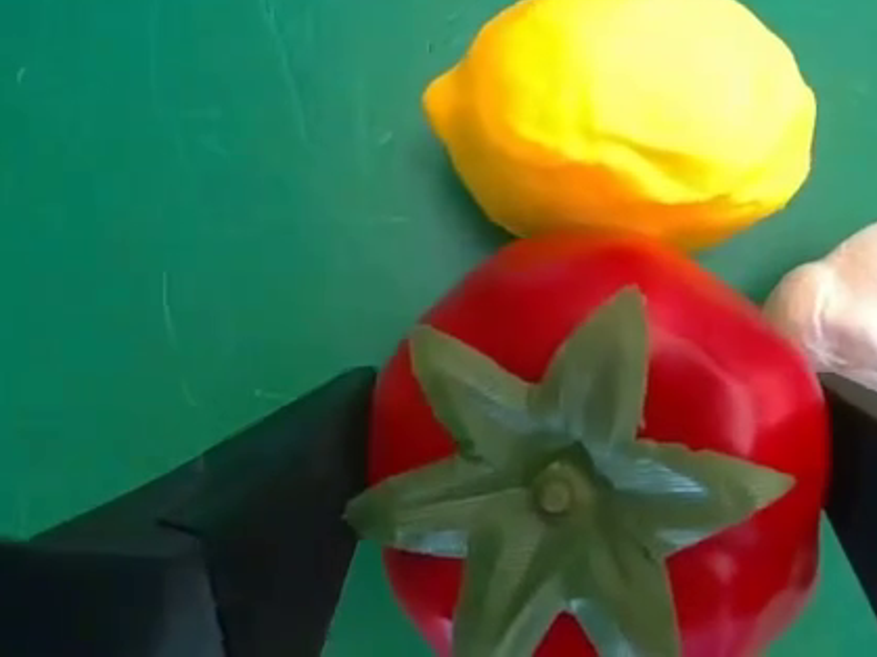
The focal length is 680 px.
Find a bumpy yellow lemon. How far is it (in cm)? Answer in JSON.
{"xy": [626, 103], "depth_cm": 10.6}
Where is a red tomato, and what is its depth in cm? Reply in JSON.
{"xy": [593, 459], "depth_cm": 7.5}
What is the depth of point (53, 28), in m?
0.144
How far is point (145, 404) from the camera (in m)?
0.134
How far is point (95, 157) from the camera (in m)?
0.140
